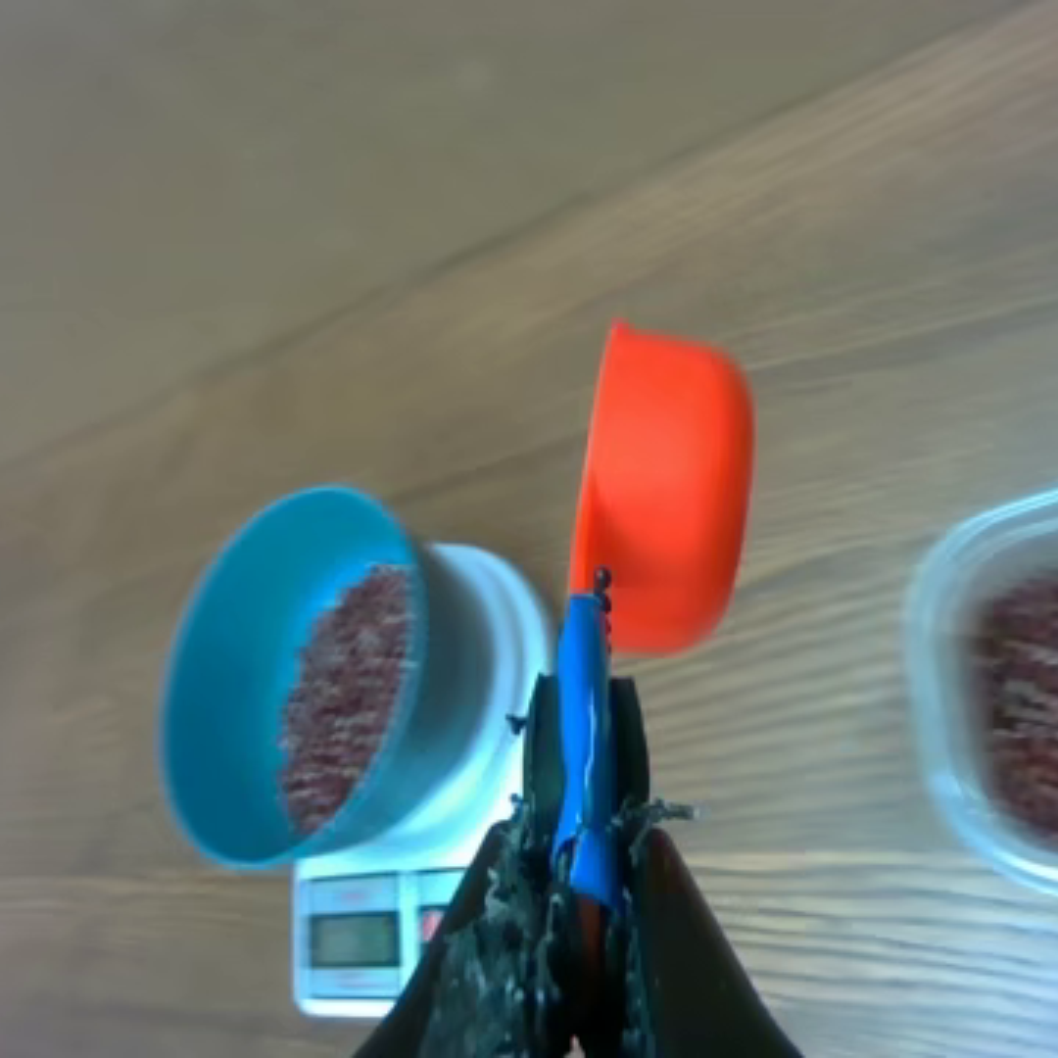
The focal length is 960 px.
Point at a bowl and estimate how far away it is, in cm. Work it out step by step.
Location: (327, 533)
Opposite edges: (177, 818), (437, 558)
Apparent size = sqrt((437 - 177)**2 + (818 - 558)**2) = 368 px
True size ~ 16.8 cm
Distance = focal length * true size / apparent size = 960 * 16.8 / 368 = 43.8 cm
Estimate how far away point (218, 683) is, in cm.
47.2
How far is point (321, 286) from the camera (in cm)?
65.1
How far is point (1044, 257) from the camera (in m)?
0.40
